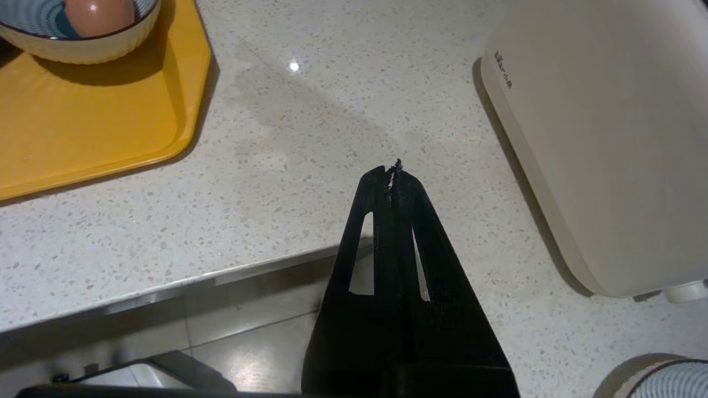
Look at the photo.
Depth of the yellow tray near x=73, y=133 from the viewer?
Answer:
27.0cm
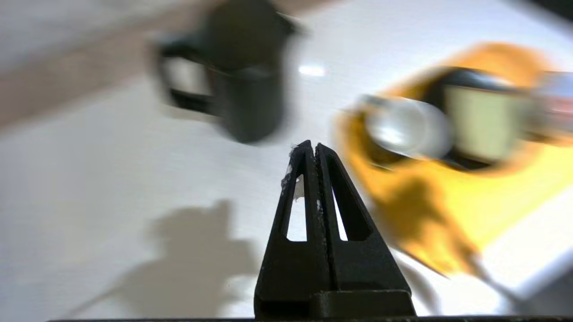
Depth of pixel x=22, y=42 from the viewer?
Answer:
62.3cm
